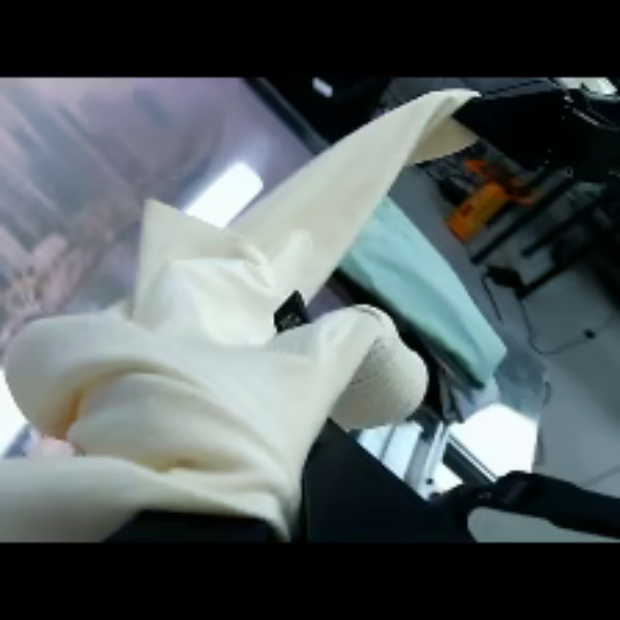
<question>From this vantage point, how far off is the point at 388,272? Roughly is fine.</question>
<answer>963mm.</answer>
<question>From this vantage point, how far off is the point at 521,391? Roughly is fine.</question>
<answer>1146mm.</answer>
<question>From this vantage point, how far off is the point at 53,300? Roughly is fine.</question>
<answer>700mm.</answer>
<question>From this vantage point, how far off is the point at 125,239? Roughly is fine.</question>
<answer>796mm.</answer>
